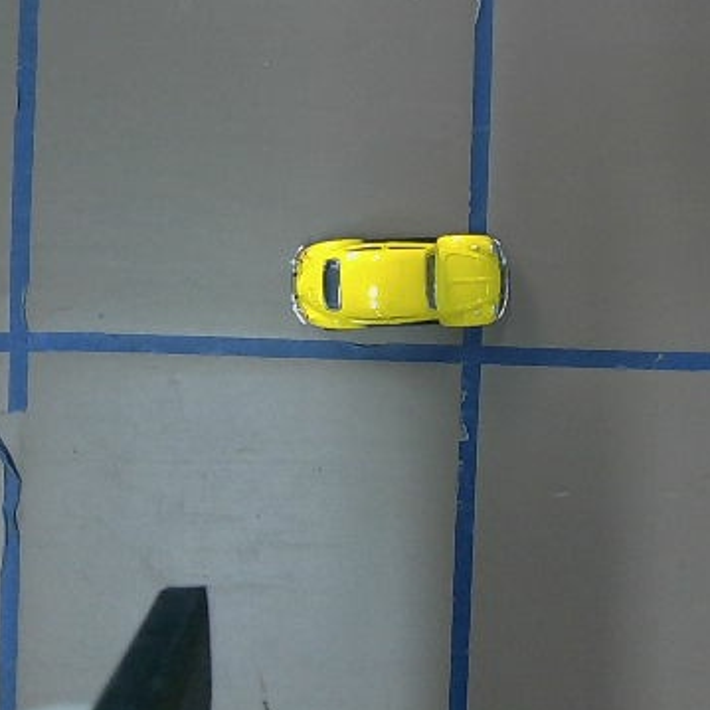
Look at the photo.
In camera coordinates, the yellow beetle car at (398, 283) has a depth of 45.2 cm.
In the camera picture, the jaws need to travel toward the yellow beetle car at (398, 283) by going up.
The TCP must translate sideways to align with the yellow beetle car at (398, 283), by 1.9 cm left.
